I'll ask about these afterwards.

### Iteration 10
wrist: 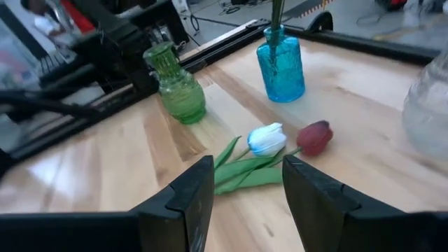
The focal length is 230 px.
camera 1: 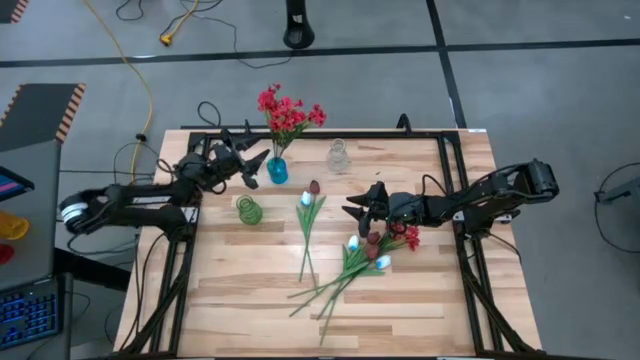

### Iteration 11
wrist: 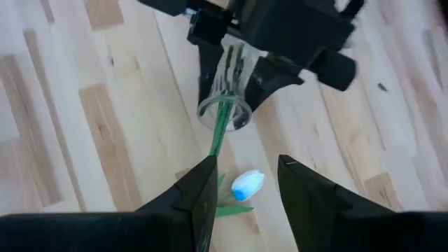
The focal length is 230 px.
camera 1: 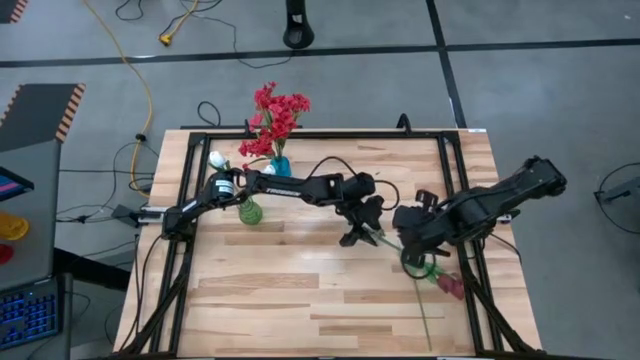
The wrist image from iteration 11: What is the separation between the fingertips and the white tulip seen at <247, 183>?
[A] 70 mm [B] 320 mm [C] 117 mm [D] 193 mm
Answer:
[D]
